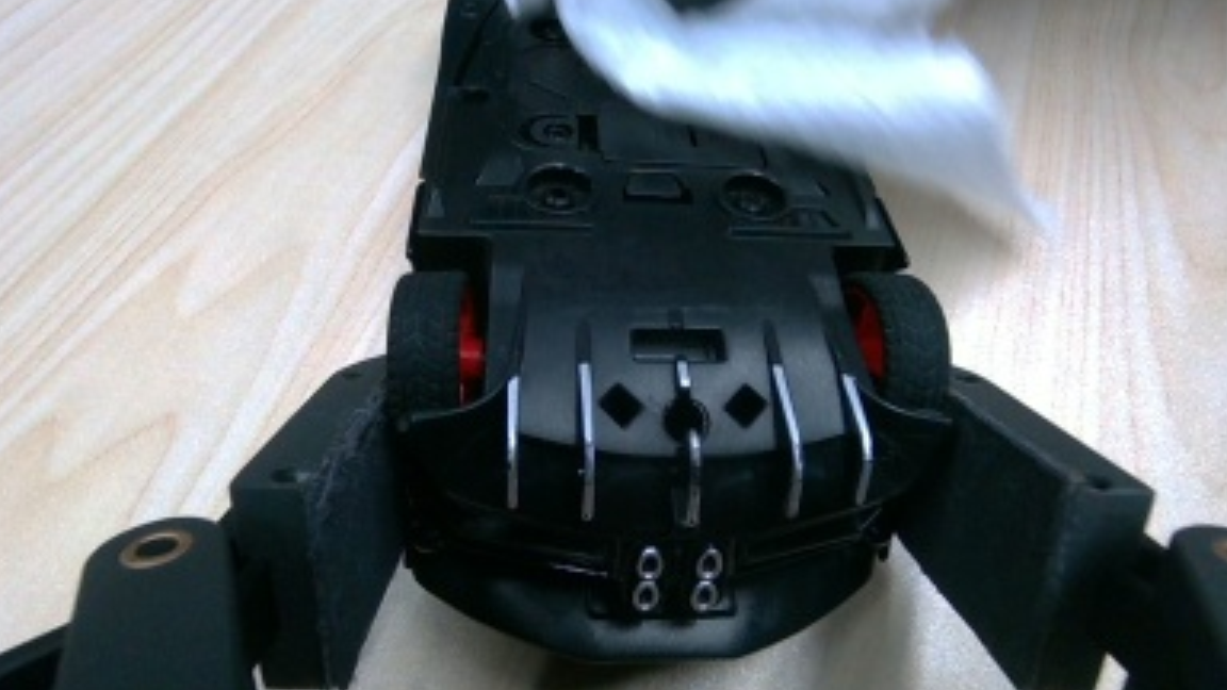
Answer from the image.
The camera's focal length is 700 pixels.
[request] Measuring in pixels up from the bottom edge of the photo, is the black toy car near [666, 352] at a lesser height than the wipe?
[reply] Yes
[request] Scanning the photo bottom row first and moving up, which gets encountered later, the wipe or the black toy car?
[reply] The wipe
